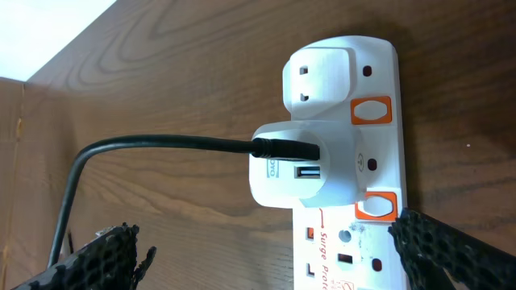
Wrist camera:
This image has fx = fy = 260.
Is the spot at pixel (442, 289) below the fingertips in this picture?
yes
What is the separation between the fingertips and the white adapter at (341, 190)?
5.4 centimetres
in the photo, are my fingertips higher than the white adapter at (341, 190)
no
